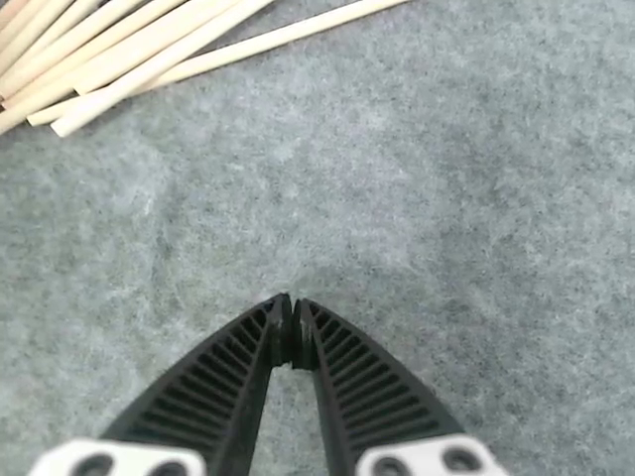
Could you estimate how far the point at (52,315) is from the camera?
approximately 15.2 cm

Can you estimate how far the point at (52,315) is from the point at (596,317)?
approximately 19.3 cm

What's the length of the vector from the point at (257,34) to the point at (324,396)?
approximately 14.5 cm

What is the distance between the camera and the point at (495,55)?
approximately 18.6 cm

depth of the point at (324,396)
approximately 9.5 cm

